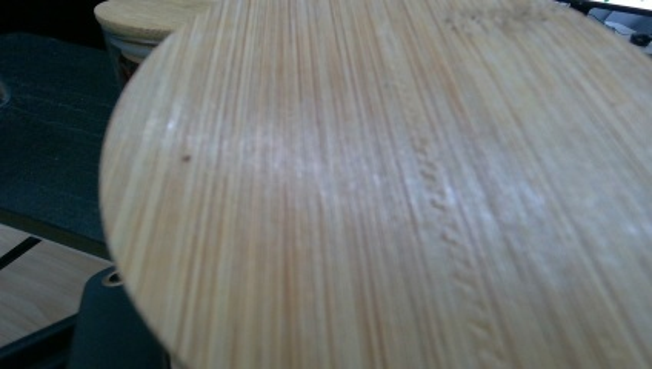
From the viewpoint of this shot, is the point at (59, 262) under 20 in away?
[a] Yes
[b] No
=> [a] Yes
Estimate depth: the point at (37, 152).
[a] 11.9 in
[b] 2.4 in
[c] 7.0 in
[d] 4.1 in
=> [c] 7.0 in
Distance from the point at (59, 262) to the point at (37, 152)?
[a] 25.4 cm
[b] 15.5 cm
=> [a] 25.4 cm
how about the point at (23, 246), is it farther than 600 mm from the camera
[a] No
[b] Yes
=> [a] No
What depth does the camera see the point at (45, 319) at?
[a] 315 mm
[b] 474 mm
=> [a] 315 mm
